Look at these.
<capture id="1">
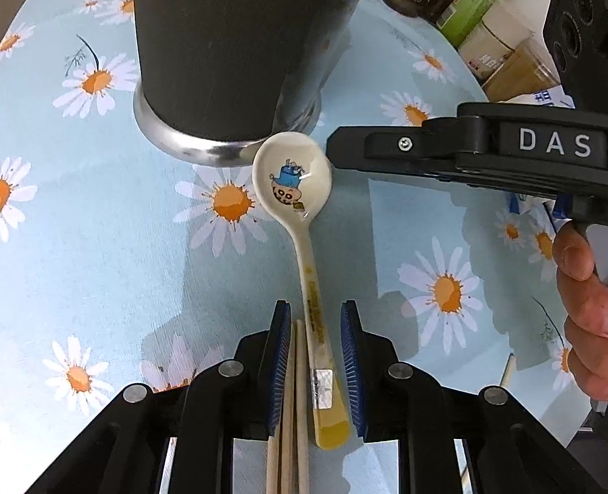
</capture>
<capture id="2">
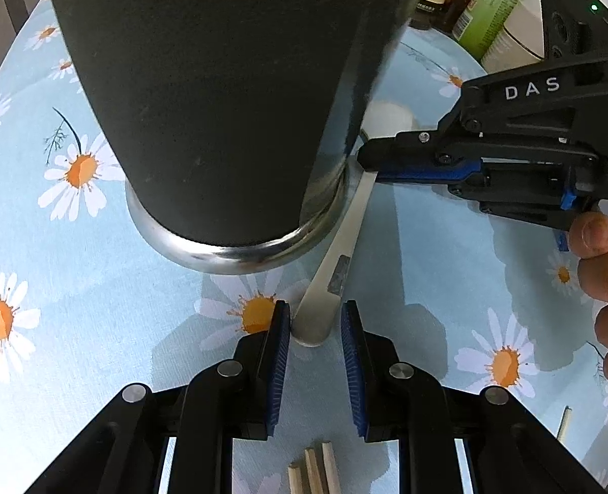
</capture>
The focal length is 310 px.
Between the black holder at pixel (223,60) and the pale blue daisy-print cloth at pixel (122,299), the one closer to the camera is the black holder.
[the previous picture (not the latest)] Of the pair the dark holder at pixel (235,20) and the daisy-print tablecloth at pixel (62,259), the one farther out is the daisy-print tablecloth.
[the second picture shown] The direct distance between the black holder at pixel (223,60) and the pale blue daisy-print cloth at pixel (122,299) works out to 11.9 centimetres.
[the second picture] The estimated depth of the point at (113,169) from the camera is 14.9 centimetres.
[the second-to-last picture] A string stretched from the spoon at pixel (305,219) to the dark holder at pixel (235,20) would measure 10.0 centimetres.
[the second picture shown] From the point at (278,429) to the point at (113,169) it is 15.6 centimetres.
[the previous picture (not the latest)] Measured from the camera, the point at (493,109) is 6.8 centimetres away.
